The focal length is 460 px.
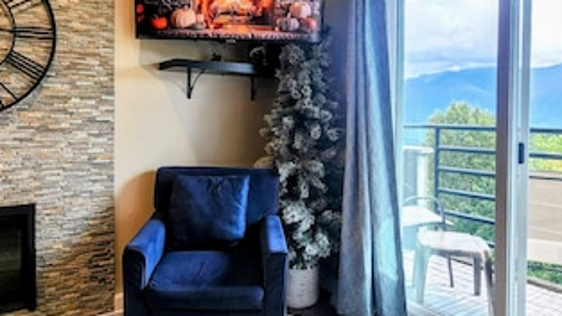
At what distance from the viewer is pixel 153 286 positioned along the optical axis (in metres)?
2.14

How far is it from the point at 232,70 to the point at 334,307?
1.59 m

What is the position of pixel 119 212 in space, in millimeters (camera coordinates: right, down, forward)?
(-997, 325, 2832)

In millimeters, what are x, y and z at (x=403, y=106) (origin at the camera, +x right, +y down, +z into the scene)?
(723, -318, 2790)

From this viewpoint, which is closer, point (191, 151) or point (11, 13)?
point (11, 13)

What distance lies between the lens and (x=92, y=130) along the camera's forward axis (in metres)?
2.67

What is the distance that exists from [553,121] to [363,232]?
111 cm

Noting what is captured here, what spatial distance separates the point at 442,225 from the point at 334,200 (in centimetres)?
65

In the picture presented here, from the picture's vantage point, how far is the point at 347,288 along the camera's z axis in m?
2.77

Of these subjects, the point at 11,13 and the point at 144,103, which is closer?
the point at 11,13

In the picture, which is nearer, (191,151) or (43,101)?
(43,101)

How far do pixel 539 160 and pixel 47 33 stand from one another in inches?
102

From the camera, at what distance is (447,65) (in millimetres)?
2556

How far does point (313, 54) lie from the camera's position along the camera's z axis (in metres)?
2.88

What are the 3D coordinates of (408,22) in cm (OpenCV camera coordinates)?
(75, -82, 273)

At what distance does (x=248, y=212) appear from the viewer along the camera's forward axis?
9.16 ft

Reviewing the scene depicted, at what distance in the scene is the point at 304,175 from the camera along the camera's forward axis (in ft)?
9.35

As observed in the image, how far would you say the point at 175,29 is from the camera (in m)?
2.55

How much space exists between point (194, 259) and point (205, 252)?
0.13 meters

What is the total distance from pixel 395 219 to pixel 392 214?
4 centimetres

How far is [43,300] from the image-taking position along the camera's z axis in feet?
8.55
